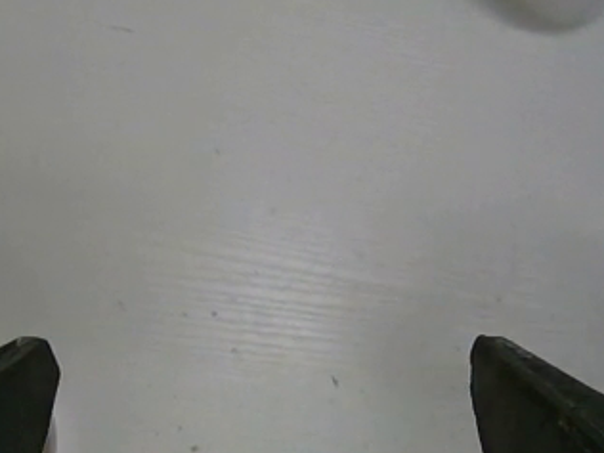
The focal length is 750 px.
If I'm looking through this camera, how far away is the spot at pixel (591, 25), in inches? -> That's 18.4 in.
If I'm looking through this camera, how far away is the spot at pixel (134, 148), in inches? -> That's 14.5 in.
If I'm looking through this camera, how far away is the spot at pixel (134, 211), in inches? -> That's 14.0 in.
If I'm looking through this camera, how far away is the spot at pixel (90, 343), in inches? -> That's 13.0 in.
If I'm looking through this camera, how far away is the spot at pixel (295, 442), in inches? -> That's 13.2 in.
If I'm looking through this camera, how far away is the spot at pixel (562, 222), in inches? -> That's 16.3 in.
